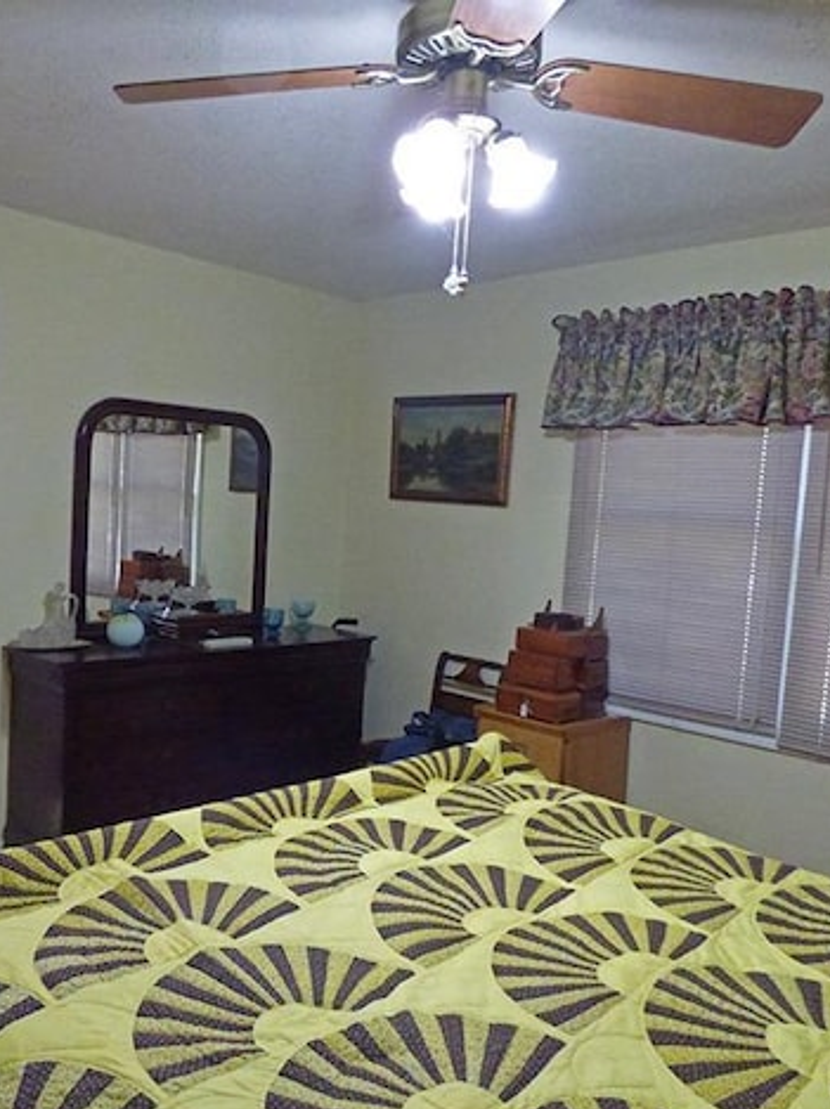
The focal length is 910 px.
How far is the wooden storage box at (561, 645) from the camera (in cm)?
324.3
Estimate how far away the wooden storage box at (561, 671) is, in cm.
323.6
